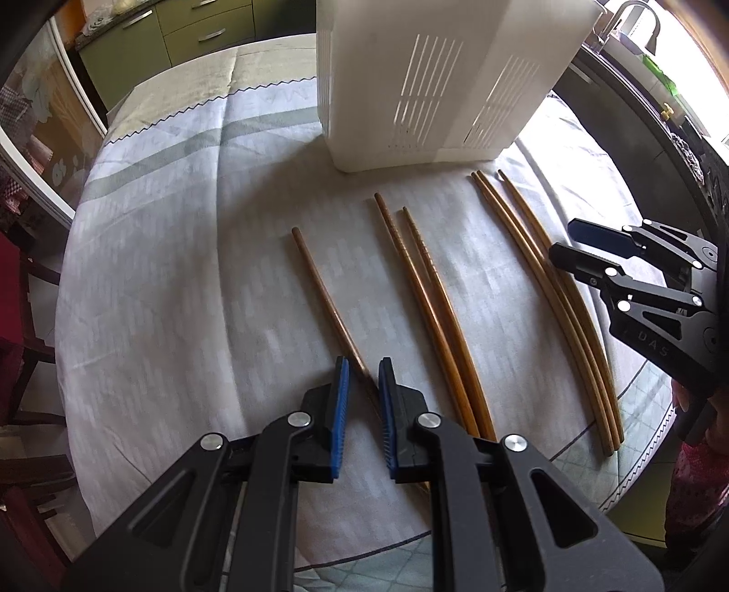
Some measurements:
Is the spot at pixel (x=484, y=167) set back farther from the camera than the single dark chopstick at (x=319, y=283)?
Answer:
yes
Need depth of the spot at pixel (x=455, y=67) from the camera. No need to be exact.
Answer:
approx. 9 cm
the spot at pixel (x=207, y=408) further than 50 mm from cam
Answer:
yes
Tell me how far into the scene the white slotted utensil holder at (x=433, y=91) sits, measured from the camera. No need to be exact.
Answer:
approx. 11 cm
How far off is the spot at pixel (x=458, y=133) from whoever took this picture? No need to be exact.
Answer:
approx. 15 cm
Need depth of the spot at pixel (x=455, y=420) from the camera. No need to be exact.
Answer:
approx. 13 cm
